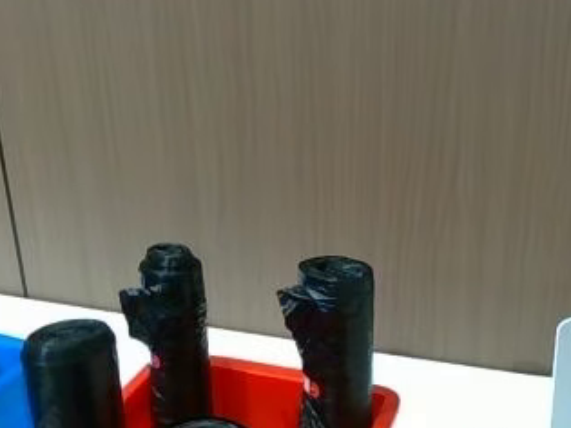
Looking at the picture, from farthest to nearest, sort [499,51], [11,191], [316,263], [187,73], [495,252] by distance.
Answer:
[11,191] → [187,73] → [495,252] → [499,51] → [316,263]

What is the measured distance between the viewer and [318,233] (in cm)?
63.7

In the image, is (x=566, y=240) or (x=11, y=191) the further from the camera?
(x=11, y=191)

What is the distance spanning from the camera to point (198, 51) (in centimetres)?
61.8

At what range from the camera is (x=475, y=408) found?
0.567 meters

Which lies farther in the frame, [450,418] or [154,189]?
[154,189]

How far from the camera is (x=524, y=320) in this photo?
0.601m

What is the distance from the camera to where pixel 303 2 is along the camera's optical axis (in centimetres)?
57.4

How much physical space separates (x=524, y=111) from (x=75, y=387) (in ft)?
1.264

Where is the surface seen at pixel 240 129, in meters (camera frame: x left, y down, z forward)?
(0.039, -0.073, 0.629)

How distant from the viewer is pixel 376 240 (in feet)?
2.039

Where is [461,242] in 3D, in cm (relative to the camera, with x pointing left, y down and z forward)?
(-14.8, 2.4, 59.6)

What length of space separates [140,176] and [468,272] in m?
0.313

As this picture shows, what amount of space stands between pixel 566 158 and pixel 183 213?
34.1 cm

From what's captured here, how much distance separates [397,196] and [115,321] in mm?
320

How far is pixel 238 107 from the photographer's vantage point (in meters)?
0.623

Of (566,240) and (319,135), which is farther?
(319,135)

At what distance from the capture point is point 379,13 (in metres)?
0.557

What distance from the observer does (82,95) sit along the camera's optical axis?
2.199 feet

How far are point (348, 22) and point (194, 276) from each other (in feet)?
0.811

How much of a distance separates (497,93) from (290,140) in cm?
17.5

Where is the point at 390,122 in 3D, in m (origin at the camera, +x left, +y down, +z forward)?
(-0.086, -0.074, 0.583)

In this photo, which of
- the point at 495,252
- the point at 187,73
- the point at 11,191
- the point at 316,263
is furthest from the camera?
the point at 11,191
